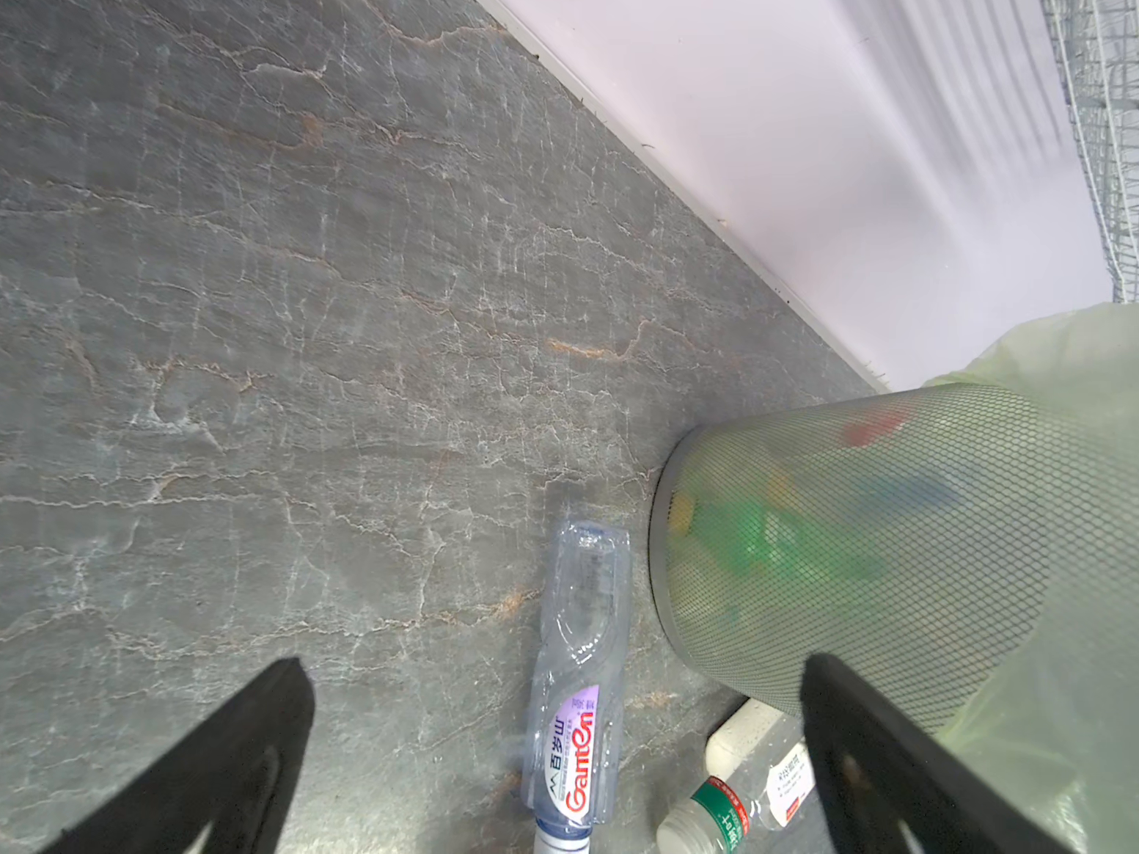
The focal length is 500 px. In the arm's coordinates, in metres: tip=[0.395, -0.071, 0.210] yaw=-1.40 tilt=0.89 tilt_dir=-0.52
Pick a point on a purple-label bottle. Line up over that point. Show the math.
Purple-label bottle: pixel (576, 698)
Going straight down, the gripper lands at: (295, 577)
Error right in the image ≈ 0.142 m
Error up in the image ≈ -0.069 m
Image right, in the arm's axes = (cos(yaw), sin(yaw)) = (cos(-1.40), sin(-1.40)) = (0.170, -0.985)
Image up, in the arm's axes = (-sin(yaw), cos(yaw)) = (0.985, 0.170)
Move = error right * image right + error up * image up = 0.142 * (0.170, -0.985) + (-0.069) * (0.985, 0.170) = (-0.044, -0.152) m
Goal = tip + move = (0.395, -0.071) + (-0.044, -0.152) = (0.351, -0.223) m
Length of the move = sqrt((-0.044)^2 + (-0.152)^2) = 0.158 m
Lined up to begin with (within 0.02 m)? 0.158 >= 0.02, so no
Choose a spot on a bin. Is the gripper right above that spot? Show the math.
Bin: pixel (901, 554)
Going straight down, the gripper lands at: (295, 577)
Error right in the image ≈ 0.258 m
Error up in the image ≈ 0.007 m
Image right, in the arm's axes = (cos(yaw), sin(yaw)) = (cos(-1.40), sin(-1.40)) = (0.170, -0.985)
Image up, in the arm's axes = (-sin(yaw), cos(yaw)) = (0.985, 0.170)
Move = error right * image right + error up * image up = 0.258 * (0.170, -0.985) + 0.007 * (0.985, 0.170) = (0.051, -0.253) m
Goal = tip + move = (0.395, -0.071) + (0.051, -0.253) = (0.446, -0.324) m
Length of the move = sqrt(0.051^2 + (-0.253)^2) = 0.258 m
Lined up (within 0.02 m)? 0.258 >= 0.02, so no
